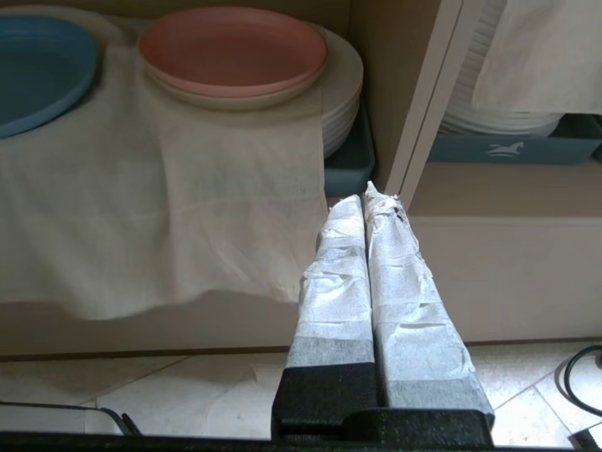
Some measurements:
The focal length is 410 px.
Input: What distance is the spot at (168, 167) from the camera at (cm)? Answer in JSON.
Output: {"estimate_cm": 37.4}
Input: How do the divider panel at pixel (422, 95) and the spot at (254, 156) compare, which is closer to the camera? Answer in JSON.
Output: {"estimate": "divider panel at pixel (422, 95)"}
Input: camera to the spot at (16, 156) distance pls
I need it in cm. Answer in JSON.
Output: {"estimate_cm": 37.5}
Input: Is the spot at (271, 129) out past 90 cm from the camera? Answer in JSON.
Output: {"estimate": false}
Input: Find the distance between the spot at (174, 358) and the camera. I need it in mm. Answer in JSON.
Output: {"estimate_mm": 733}
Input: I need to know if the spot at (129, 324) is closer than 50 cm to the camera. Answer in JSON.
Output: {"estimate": false}
